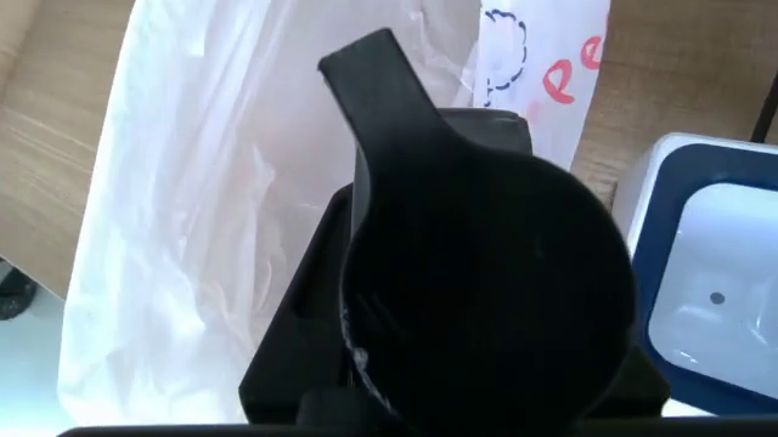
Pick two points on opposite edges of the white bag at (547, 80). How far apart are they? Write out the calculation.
Physical size: about 4.4 cm
Opposite edges: (477, 74), (595, 85)
Apparent size = sqrt((595 - 477)^2 + (85 - 74)^2) = 119 px
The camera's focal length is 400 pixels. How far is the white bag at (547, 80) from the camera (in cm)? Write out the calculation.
Depth = focal length * physical size / apparent size = 400 * 4.4 / 119 = 14.8 cm
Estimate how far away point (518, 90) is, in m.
0.15
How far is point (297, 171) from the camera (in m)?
0.26
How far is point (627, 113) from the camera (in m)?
0.20
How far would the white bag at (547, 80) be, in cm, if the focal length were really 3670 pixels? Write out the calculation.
Depth = focal length * physical size / apparent size = 3670 * 4.4 / 119 = 135.7 cm
